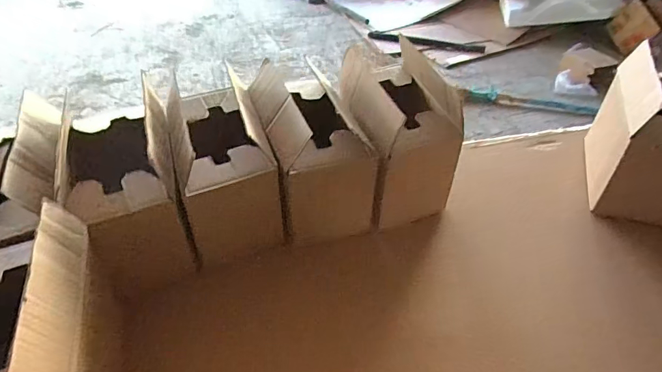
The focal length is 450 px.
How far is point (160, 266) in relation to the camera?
66.5 cm

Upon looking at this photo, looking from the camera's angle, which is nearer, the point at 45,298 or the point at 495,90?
the point at 45,298

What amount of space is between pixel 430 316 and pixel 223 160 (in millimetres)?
395

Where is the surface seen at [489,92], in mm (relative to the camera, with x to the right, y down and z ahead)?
(932, -555, 2664)

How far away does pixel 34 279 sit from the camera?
15.98 inches

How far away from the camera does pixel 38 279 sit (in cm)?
40.9

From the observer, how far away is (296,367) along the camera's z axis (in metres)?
0.711

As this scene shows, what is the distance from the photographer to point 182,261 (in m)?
0.682

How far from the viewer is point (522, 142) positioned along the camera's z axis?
0.929 meters

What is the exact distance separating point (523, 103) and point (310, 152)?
90.56 inches

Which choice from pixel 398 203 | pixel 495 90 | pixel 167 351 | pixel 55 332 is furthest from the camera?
pixel 495 90

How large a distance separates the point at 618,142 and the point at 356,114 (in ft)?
1.401

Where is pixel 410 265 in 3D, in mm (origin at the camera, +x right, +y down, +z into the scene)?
(128, 129, 729)

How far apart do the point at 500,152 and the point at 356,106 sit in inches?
14.37

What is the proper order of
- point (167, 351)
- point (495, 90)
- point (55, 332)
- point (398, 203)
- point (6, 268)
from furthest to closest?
point (495, 90) → point (398, 203) → point (167, 351) → point (6, 268) → point (55, 332)

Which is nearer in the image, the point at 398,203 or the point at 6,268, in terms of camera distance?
the point at 6,268

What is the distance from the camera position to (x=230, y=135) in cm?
66.7

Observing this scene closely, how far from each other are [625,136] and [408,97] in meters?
0.344

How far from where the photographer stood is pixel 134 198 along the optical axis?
561 millimetres

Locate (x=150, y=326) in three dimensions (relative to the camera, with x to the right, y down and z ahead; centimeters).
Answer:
(-25.8, 20.1, 64.7)

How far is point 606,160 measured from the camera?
762 mm

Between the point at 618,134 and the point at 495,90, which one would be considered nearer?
the point at 618,134

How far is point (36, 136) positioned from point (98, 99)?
2.191 metres
